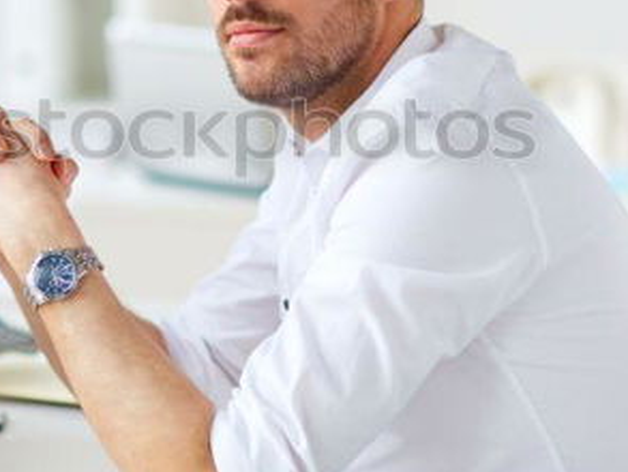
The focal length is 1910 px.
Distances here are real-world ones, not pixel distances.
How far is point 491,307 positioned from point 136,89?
1.92 m

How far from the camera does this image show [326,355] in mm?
1598

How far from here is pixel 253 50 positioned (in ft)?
6.11

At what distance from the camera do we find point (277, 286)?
83.9 inches

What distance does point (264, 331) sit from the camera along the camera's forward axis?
213 centimetres

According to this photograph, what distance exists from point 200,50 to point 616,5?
4.38ft

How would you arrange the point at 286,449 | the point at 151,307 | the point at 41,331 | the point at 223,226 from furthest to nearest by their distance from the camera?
the point at 223,226 > the point at 151,307 > the point at 41,331 > the point at 286,449

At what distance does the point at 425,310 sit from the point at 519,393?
152 millimetres

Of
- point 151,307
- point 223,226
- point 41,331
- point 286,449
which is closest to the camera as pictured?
point 286,449

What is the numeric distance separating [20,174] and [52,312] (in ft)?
0.55

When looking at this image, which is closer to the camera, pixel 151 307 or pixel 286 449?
pixel 286 449

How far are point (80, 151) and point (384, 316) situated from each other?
2325 millimetres

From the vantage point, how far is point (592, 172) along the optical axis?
1792 millimetres

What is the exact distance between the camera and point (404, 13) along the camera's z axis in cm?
191

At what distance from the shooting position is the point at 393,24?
74.9 inches

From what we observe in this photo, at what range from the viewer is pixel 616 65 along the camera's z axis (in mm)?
4237

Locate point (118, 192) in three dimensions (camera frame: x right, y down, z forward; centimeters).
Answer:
(-37, -8, 357)

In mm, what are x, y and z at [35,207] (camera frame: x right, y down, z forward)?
(-258, -27, 1762)

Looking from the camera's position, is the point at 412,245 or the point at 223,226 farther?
the point at 223,226

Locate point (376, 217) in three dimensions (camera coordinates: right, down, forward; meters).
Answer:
(0.05, -0.02, 1.65)

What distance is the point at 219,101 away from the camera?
3.42m

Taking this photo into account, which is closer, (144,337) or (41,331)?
(144,337)

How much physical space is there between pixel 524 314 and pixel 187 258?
1.85m
